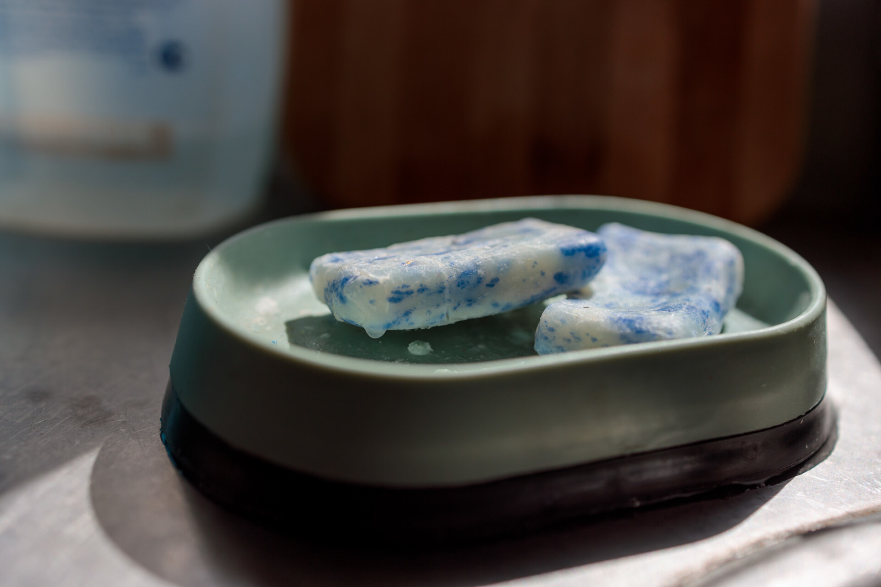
**Which of the blue and white soap near column 454, row 276 or the soap dish base near column 477, row 499 is the shorter distance from the camera? Tell me briefly.**
That would be the soap dish base.

**Which of point column 0, row 398 or the soap dish near column 479, row 386 is the shorter distance from the camera? Tell me briefly.**
That would be the soap dish near column 479, row 386.

**Which of point column 549, row 264 or point column 365, row 431 is the shorter distance from the camera? Tell me briefly.**
That would be point column 365, row 431.

